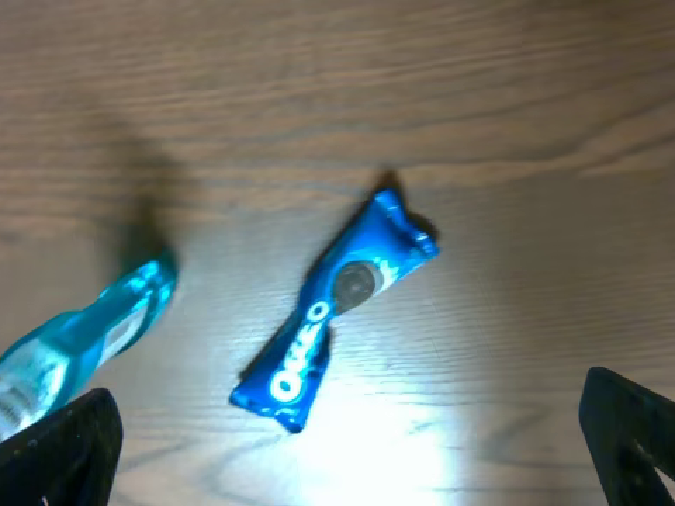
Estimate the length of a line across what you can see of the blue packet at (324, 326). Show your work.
Real span ~ 18.3 cm
Edge pixels: (257, 414), (408, 218)
Apparent span = sqrt((408 - 257)**2 + (414 - 218)**2) = 247 px
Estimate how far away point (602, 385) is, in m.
0.085
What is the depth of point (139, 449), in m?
0.382
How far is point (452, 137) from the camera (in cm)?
31.0
